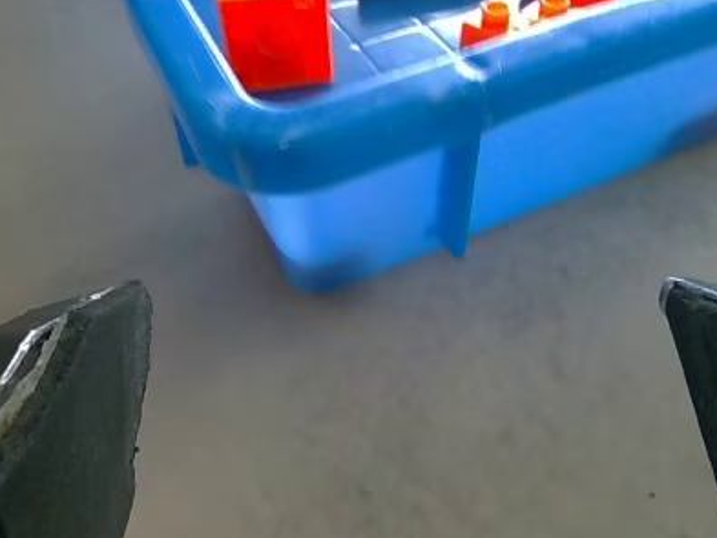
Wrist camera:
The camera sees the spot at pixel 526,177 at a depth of 185 millimetres.
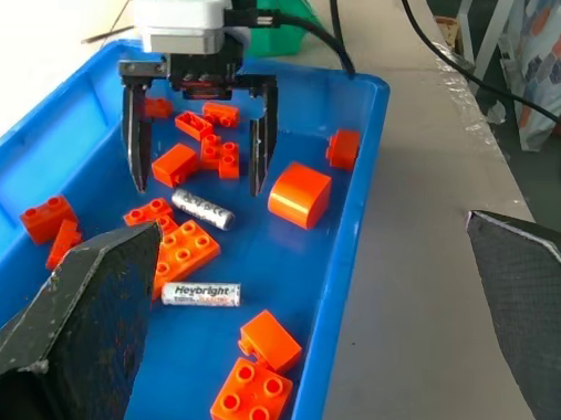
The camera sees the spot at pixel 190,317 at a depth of 246 millimetres.
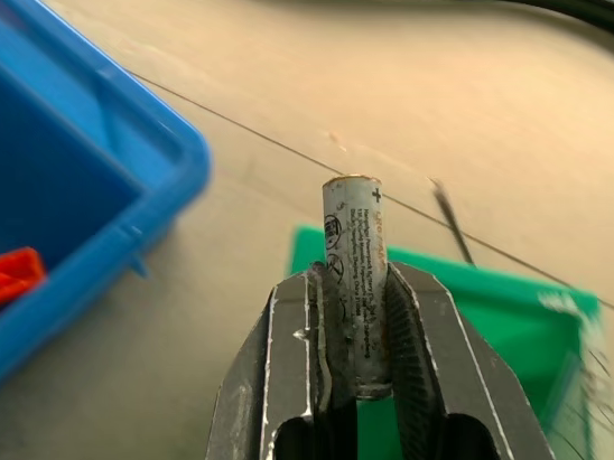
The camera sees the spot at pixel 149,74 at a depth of 240 millimetres.
